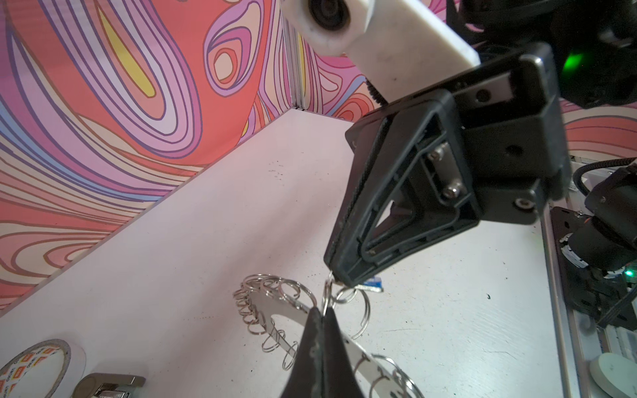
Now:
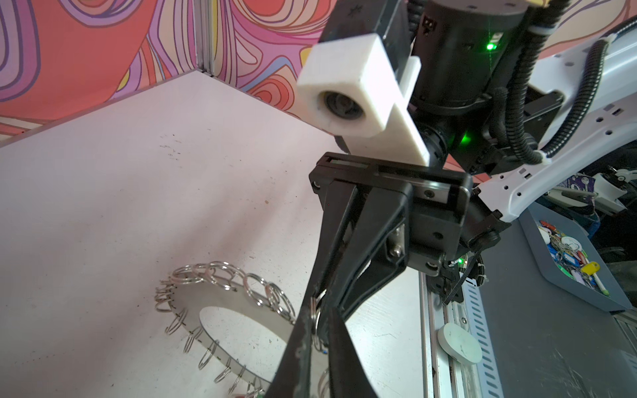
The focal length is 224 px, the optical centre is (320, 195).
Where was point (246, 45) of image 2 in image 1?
[328, 76]
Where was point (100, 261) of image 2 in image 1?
[235, 256]
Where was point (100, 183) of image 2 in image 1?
[233, 202]
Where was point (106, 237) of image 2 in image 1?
[238, 239]
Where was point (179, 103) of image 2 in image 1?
[280, 136]
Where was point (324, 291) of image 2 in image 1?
moved
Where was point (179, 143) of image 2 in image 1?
[281, 166]
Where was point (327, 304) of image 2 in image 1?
moved
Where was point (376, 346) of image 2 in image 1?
[487, 362]
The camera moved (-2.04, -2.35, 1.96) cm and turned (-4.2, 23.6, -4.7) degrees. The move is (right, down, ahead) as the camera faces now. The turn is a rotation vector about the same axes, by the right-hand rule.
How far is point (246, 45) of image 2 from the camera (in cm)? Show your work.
Same point in image 1: (328, 76)
Lens distortion: small, but non-square pixels can throw off triangulation
Depth by eye ≈ 65.2 cm
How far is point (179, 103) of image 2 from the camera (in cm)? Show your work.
Same point in image 1: (280, 136)
Lens distortion: small
Without the rotation = (280, 136) rotated by (4.2, -23.6, 4.7) degrees = (175, 97)
Shift in y = 97 - 103 = -6 px, too small to triangulate
Depth by eye ≈ 53.6 cm
